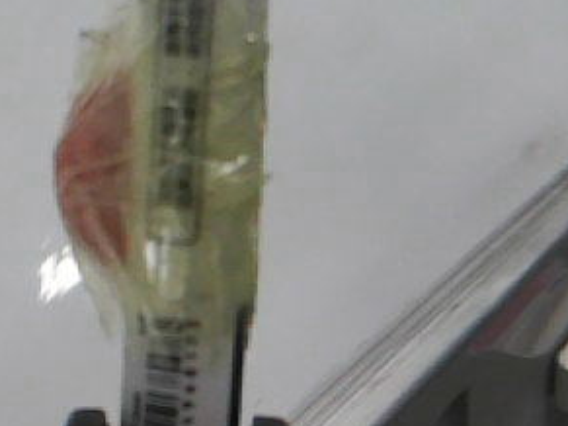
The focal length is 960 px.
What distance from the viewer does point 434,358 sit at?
292 mm

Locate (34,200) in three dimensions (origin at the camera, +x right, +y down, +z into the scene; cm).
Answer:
(-6.0, -0.3, 22.6)

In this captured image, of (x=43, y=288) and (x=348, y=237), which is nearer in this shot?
(x=43, y=288)

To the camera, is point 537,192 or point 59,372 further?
point 537,192

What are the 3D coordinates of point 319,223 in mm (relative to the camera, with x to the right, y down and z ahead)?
(10, 3, 287)

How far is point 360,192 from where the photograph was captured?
303mm

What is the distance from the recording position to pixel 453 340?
11.85 inches

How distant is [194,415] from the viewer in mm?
108

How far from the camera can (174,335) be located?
10.7 cm

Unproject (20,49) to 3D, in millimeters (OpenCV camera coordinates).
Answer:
(-66, -41, 237)

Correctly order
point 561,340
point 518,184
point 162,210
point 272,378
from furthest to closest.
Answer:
point 561,340, point 518,184, point 272,378, point 162,210

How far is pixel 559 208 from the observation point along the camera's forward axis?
366 mm

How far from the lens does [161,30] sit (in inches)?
4.05

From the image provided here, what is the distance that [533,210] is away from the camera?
14.13 inches

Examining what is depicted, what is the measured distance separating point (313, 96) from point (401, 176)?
1.60 inches

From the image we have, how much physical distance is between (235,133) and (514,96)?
0.945ft

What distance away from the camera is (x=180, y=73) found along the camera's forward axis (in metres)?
0.10

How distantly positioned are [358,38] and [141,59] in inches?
9.05

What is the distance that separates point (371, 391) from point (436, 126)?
107mm

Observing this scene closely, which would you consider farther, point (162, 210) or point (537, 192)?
point (537, 192)

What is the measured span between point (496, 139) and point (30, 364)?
208 millimetres

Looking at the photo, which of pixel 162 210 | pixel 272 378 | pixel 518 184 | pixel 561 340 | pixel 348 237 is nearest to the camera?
pixel 162 210

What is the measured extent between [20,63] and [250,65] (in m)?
0.15
